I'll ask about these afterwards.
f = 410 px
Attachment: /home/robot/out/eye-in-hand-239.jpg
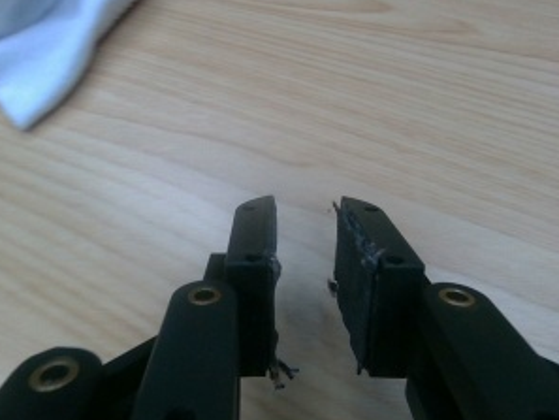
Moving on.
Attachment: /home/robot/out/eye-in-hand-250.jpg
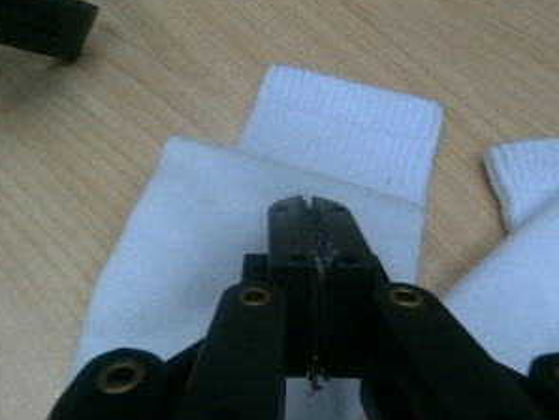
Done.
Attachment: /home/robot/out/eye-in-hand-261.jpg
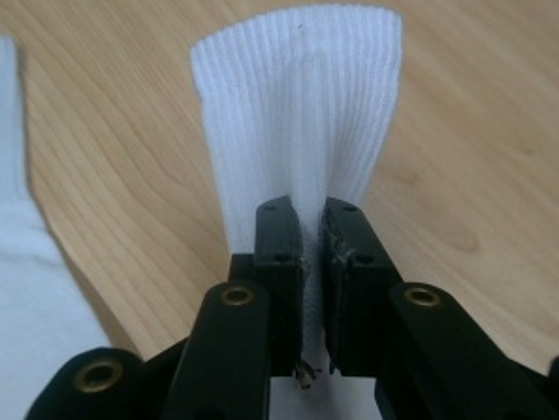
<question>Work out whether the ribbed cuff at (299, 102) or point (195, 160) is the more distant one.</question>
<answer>point (195, 160)</answer>
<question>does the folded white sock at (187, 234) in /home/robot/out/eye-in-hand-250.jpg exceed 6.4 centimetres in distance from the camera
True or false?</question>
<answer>true</answer>
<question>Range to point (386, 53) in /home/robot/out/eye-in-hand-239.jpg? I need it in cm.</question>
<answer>17.2 centimetres</answer>
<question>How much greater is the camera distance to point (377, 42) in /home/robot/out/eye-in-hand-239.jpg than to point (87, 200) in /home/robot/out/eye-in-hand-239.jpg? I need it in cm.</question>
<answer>3.9 centimetres</answer>
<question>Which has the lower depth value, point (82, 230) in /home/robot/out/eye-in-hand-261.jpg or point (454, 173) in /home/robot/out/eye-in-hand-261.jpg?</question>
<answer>point (82, 230) in /home/robot/out/eye-in-hand-261.jpg</answer>
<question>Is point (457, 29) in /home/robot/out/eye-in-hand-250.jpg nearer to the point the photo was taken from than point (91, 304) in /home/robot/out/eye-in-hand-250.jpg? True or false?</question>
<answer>false</answer>
